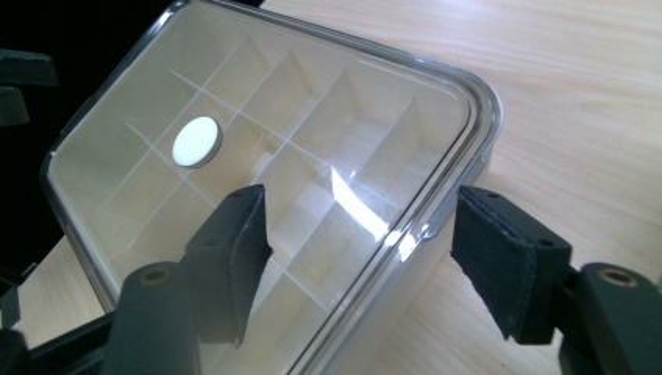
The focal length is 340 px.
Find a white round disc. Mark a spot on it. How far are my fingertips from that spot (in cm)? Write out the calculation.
Where the fingertips would meet: at (357, 206), depth ≈ 11.2 cm
White round disc: at (199, 138), depth ≈ 20.9 cm
Forward = object depth - fingertip depth = 20.9 - 11.2 = 9.7 cm
Right of the fingertips ≈ -9.0 cm
Down from the fingertips ≈ -3.6 cm
Straight-line distance = √(forward² + right² + down²) = √(9.7² + (-9.0)² + (-3.6)²) = 13.7 cm
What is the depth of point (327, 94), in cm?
23.0
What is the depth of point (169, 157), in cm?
27.3
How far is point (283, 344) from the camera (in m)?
0.214
